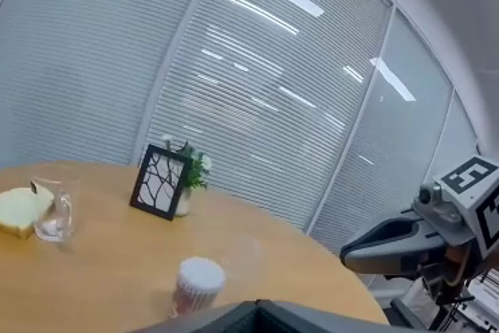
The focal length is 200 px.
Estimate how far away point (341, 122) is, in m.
1.11
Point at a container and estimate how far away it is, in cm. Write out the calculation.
Position in the image: (199, 283)
Edges: (176, 284), (216, 294)
Apparent size = √((216 - 176)² + (294 - 284)²) = 41 px
Physical size ≈ 4.3 cm
Distance from the camera = focal length · physical size / apparent size = 200 · 4.3 / 41 = 21.0 cm
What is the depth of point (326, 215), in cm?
129.7
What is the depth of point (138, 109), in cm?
82.4
